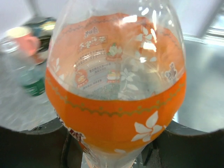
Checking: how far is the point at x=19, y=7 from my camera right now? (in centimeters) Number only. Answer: 77.5
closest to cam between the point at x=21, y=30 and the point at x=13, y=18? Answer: point at x=21, y=30
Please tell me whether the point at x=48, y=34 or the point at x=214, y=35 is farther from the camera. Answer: point at x=214, y=35
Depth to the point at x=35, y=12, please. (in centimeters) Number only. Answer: 86.9
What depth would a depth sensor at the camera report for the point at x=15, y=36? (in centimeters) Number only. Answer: 53.8
